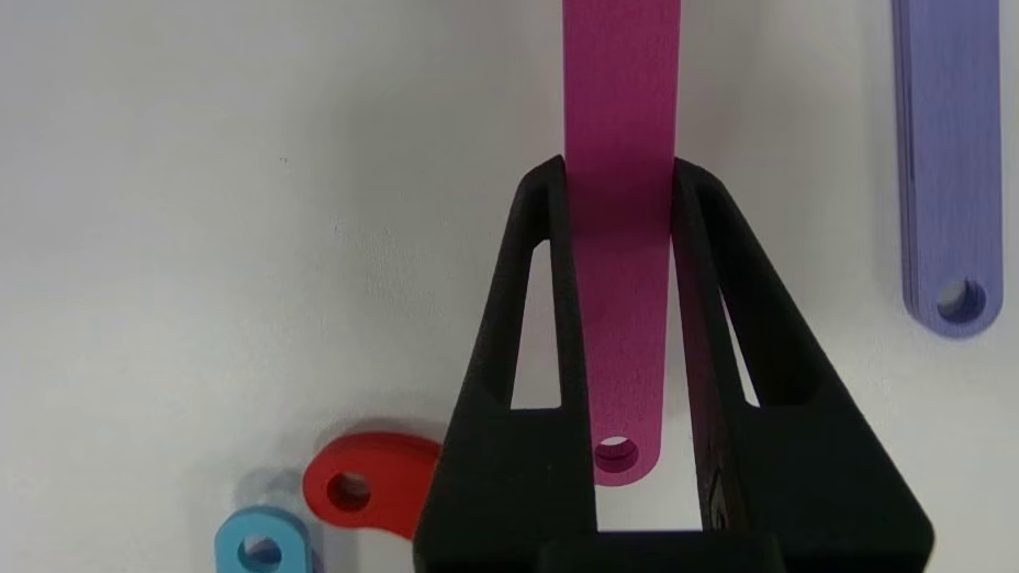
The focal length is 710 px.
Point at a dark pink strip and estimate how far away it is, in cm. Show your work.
Position in the image: (624, 44)
Edges: (564, 155), (674, 155)
Size in the image = 674 - 564 = 110 px
True size ~ 1.8 cm
Depth = focal length * true size / size in the image = 710 * 1.8 / 110 = 11.6 cm
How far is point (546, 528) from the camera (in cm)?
6.7
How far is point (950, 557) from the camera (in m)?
0.17
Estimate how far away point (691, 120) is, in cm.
15.0
